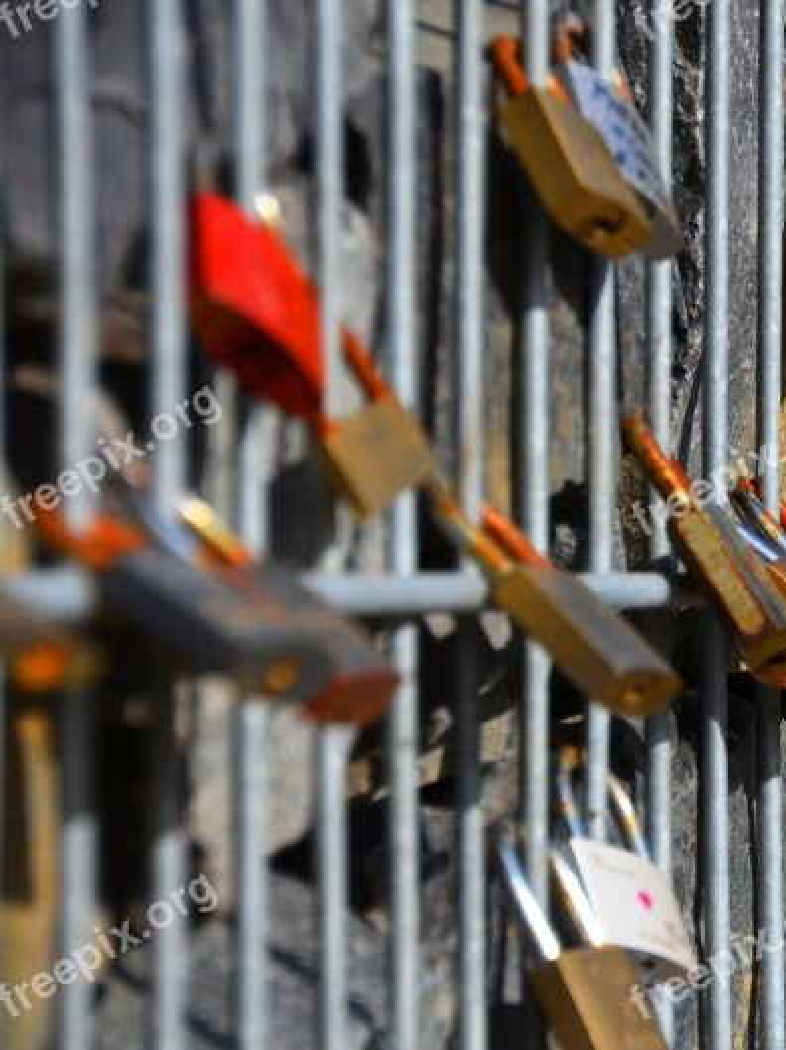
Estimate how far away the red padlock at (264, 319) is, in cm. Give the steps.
Edge pixels: (199, 190), (312, 421)
Real size ~ 5.9 cm
Apparent size = sqrt((312 - 199)**2 + (421 - 190)**2) = 257 px
Focal length ~ 5820 px
Distance = focal length * real size / apparent size = 5820 * 5.9 / 257 = 133.6 cm
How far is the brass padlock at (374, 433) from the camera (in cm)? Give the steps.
Edge pixels: (343, 330), (436, 475)
Real size ~ 4.0 cm
Apparent size = sqrt((436 - 343)**2 + (475 - 330)**2) = 172 px
Distance = focal length * real size / apparent size = 5820 * 4.0 / 172 = 135.3 cm
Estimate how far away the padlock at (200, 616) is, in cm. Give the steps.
Edge pixels: (37, 515), (319, 691)
Real size ~ 7.4 cm
Apparent size = sqrt((319 - 37)**2 + (691 - 515)**2) = 332 px
Distance = focal length * real size / apparent size = 5820 * 7.4 / 332 = 129.7 cm
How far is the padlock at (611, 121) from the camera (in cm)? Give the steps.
Edge pixels: (566, 13), (672, 255)
Real size ~ 6.5 cm
Apparent size = sqrt((672 - 566)**2 + (255 - 13)**2) = 264 px
Distance = focal length * real size / apparent size = 5820 * 6.5 / 264 = 143.3 cm
